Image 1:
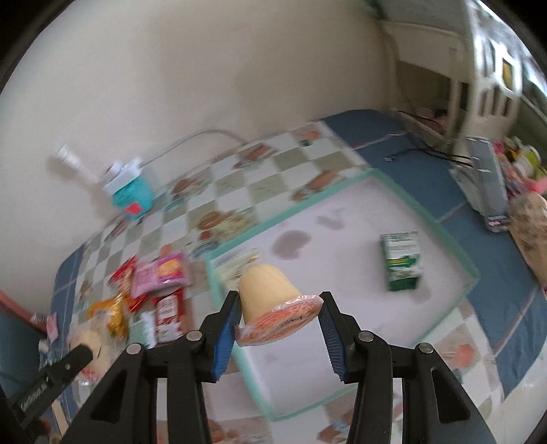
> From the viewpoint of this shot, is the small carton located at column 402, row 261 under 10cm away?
no
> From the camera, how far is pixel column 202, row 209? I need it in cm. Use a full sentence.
Looking through the camera, pixel column 202, row 209 is about 38.2cm away.
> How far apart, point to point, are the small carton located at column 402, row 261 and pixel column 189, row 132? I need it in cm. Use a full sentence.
Going straight from the small carton located at column 402, row 261 to pixel column 189, row 132 covers 48.0cm.
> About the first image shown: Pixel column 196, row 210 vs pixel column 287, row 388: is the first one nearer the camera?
no
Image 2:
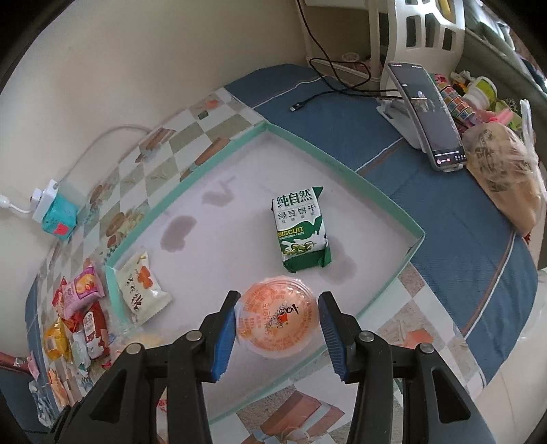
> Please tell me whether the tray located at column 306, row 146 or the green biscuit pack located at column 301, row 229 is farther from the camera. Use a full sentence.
Of the tray located at column 306, row 146 and the green biscuit pack located at column 301, row 229, the more remote from the camera is the tray.
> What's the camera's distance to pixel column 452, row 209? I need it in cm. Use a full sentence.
The range from the camera to pixel column 452, row 209 is 17.7cm.
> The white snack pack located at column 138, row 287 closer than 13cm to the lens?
no
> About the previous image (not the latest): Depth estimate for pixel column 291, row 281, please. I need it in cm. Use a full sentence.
The z-distance from the camera to pixel column 291, row 281 is 25.9cm.
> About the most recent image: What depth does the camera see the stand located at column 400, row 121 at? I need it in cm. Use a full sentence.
From the lens, the stand located at column 400, row 121 is about 23.4cm away.
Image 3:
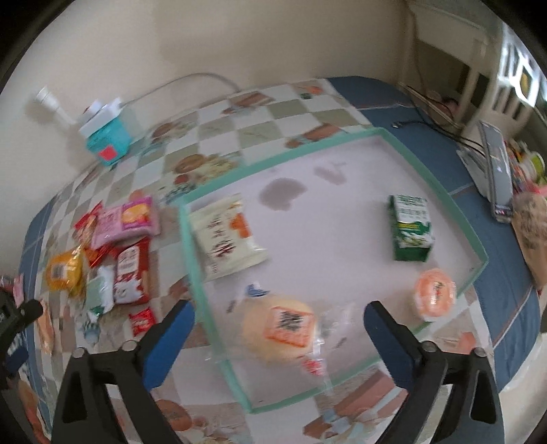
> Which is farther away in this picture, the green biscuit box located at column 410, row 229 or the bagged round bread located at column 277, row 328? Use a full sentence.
Between the green biscuit box located at column 410, row 229 and the bagged round bread located at column 277, row 328, the greater distance from the camera belongs to the green biscuit box.
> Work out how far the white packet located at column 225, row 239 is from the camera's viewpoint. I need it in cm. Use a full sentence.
Relative to the camera, the white packet located at column 225, row 239 sits at a depth of 19.6cm.
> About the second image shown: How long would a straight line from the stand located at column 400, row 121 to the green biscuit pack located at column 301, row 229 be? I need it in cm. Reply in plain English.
Straight-line distance, the stand located at column 400, row 121 to the green biscuit pack located at column 301, row 229: 24.0cm.
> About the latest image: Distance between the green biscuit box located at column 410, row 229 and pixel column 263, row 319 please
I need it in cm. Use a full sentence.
Taking depth into account, the green biscuit box located at column 410, row 229 and pixel column 263, row 319 are 15.8cm apart.
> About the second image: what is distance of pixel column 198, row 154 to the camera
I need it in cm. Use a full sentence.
Measured from the camera, pixel column 198, row 154 is 28.4cm away.
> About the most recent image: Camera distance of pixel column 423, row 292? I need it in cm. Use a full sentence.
Seen from the camera, pixel column 423, row 292 lies at a depth of 13.7cm.
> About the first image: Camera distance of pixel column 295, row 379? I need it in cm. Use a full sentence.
Pixel column 295, row 379 has a depth from the camera of 19.3cm.
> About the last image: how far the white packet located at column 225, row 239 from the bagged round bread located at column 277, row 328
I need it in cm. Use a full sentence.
The estimated distance from the bagged round bread located at column 277, row 328 to the white packet located at column 225, row 239 is 10.0cm.
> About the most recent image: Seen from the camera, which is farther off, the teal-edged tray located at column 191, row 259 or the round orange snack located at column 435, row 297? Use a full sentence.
Between the teal-edged tray located at column 191, row 259 and the round orange snack located at column 435, row 297, the more distant from the lens is the teal-edged tray.
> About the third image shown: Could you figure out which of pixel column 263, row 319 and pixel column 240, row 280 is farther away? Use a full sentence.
Of pixel column 263, row 319 and pixel column 240, row 280, the more remote from the camera is pixel column 240, row 280.
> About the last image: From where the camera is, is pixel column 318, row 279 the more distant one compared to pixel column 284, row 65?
no
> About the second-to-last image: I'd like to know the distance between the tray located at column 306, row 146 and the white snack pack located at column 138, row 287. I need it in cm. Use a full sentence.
The vector from the tray located at column 306, row 146 to the white snack pack located at column 138, row 287 has a length of 24.3cm.
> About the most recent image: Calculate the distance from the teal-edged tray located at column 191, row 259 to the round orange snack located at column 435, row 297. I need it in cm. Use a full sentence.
The Euclidean distance from the teal-edged tray located at column 191, row 259 to the round orange snack located at column 435, row 297 measures 22.2cm.
